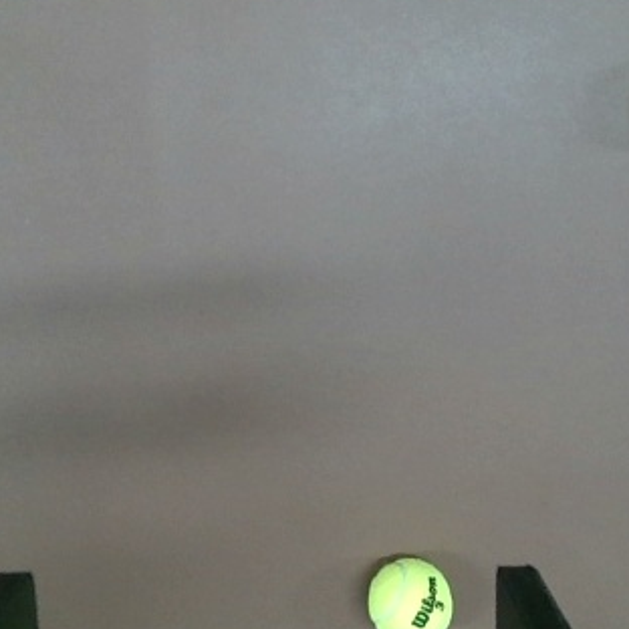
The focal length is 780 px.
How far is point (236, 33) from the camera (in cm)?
58.5
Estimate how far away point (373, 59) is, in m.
0.59
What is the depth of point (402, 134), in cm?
59.8
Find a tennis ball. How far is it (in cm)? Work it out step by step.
Location: (408, 601)
Edge pixels: (367, 603), (452, 603)
Size in pixels = 452 - 367 = 85 px
True size ≈ 6.6 cm
Depth = focal length × true size / size in pixels = 780 × 6.6 / 85 = 60.6 cm
